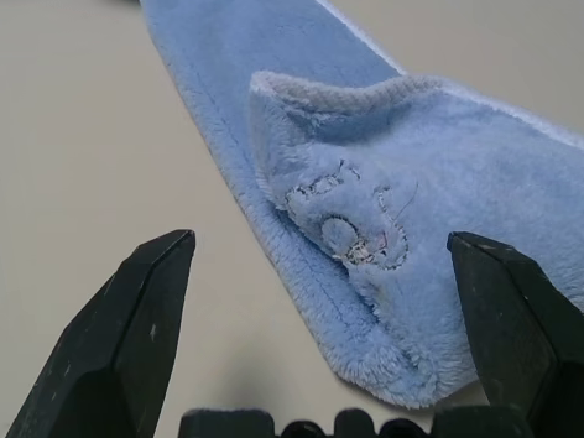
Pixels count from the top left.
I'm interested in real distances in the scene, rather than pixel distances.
distance between the point at 387,292 and the point at 56,43 - 256 mm
foreground pick, the point at 517,333 vs the point at 56,43 - The point at 517,333
the point at 333,377 range from camera - 171 mm
